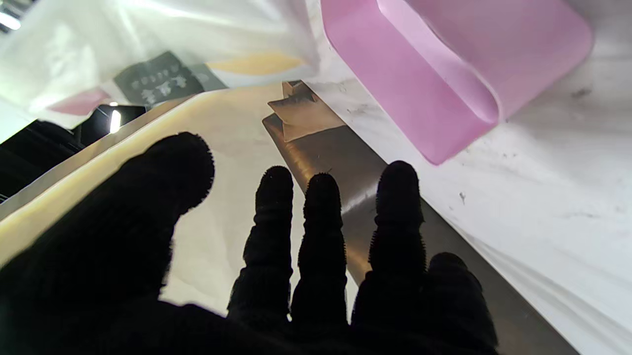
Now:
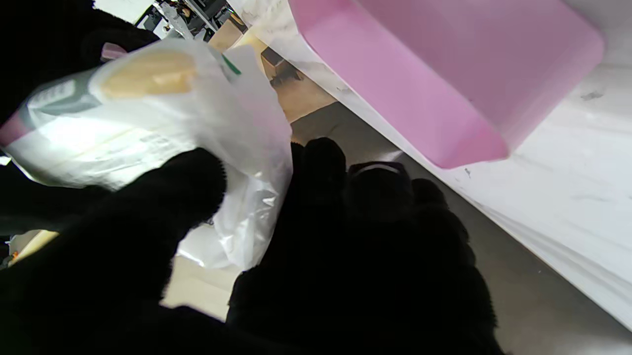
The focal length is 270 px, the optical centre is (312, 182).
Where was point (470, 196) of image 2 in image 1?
[463, 227]
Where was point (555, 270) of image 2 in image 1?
[542, 316]
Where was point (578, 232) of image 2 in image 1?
[566, 262]
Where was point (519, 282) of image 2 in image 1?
[504, 324]
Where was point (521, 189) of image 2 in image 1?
[512, 213]
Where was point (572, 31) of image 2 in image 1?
[562, 19]
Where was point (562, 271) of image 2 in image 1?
[549, 317]
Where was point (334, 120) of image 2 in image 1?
[339, 141]
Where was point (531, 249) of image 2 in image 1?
[519, 291]
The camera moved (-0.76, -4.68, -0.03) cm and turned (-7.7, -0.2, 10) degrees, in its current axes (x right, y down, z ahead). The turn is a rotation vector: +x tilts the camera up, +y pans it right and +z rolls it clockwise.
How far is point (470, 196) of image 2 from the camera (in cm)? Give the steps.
In image 1: (463, 227)
Lens distortion: small
Corrected for the turn = (463, 227) rotated by (7.7, 0.2, -10) degrees = (466, 164)
Parallax in y = 164 − 196 = -32 px
Pixels from centre = 164 − 182 = -18 px
Depth = (focal length × move down − pixels from centre × move ahead) / parallax = (270 × (-4.68) − (-18) × (-0.03)) / (-32) = (-1263.6 − 0.54) / (-32) = -1264.14 / (-32) = 39.5 cm
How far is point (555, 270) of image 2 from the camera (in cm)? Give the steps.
In image 1: (542, 316)
Lens distortion: small
Corrected for the turn = (542, 316) rotated by (7.7, 0.2, -10) degrees = (549, 235)
Parallax in y = 235 − 270 = -35 px
Pixels from centre = 235 − 182 = 53 px
Depth = (focal length × move down − pixels from centre × move ahead) / parallax = (270 × (-4.68) − 53 × (-0.03)) / (-35) = (-1263.6 − (-1.59)) / (-35) = -1262.01 / (-35) = 36.1 cm
